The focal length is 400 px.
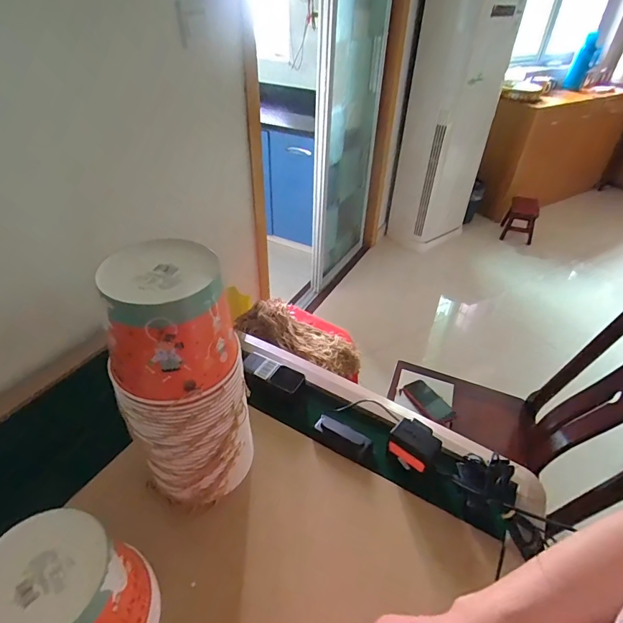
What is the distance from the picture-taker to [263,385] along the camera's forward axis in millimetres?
754

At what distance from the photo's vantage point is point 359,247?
250.2 cm

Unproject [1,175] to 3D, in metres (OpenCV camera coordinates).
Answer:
(-0.862, -0.378, 1.109)

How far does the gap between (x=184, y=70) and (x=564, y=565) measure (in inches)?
52.15

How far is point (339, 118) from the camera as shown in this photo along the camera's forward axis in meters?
1.783

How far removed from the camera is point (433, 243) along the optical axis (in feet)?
8.689

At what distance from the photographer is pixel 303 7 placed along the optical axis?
229.3 centimetres

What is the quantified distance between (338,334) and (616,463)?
26.86 inches

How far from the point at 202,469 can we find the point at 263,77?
2469 millimetres

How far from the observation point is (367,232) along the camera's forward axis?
254.9 cm

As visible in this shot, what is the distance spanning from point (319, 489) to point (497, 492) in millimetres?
275

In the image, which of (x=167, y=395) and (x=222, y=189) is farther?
(x=222, y=189)

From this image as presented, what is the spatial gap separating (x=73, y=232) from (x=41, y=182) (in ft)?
0.513

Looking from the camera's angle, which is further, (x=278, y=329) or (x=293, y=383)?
(x=278, y=329)

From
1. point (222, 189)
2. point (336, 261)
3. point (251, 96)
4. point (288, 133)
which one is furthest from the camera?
point (336, 261)

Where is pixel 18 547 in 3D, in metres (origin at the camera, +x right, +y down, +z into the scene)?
(-0.303, 0.243, 0.412)

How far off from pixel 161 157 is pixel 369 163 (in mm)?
1421

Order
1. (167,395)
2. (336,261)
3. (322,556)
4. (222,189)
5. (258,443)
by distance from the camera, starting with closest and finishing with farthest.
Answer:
(167,395) < (322,556) < (258,443) < (222,189) < (336,261)

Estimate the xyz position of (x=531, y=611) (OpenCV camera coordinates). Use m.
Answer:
(0.185, 0.253, 0.337)

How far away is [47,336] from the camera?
84.8 centimetres

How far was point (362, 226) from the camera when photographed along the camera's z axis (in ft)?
8.124

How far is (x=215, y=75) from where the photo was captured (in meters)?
1.128

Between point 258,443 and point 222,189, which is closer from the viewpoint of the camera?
point 258,443
